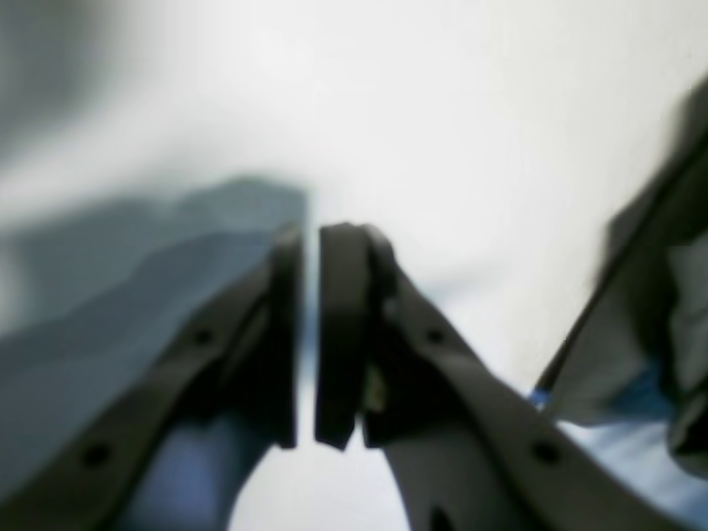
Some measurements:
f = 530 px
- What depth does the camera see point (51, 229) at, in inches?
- 4.9 inches
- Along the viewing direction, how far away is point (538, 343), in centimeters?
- 22.0 centimeters
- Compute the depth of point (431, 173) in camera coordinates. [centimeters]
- 15.9 centimeters
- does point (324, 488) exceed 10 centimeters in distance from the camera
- yep
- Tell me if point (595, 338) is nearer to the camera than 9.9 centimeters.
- nope
